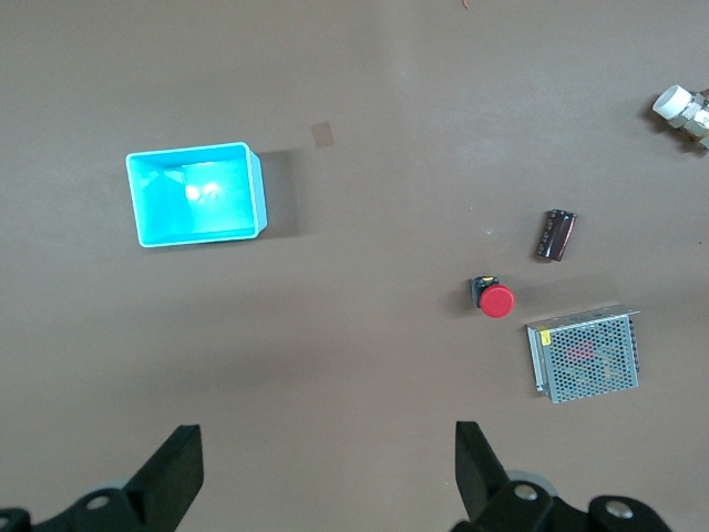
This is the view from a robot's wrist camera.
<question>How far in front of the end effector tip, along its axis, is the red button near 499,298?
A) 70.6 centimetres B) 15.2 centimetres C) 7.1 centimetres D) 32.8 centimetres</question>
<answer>D) 32.8 centimetres</answer>
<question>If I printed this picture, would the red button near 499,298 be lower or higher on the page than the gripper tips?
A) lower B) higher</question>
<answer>B) higher</answer>
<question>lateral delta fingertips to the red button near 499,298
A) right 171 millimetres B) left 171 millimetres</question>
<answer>A) right 171 millimetres</answer>
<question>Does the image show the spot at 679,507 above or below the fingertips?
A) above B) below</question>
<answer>B) below</answer>
